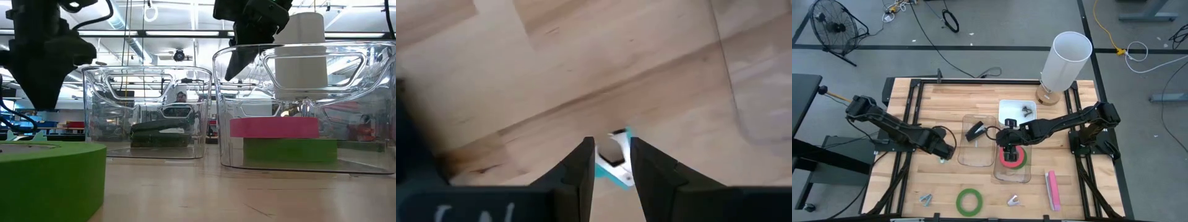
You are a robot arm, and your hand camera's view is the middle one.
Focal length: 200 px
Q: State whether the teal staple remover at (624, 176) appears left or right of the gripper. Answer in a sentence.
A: To center on the teal staple remover at (624, 176), the arm must translate right.
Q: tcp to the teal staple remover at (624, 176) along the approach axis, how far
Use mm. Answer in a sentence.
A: Projected onto the approach axis, the distance from the fingertips to the teal staple remover at (624, 176) comes to 51 millimeters.
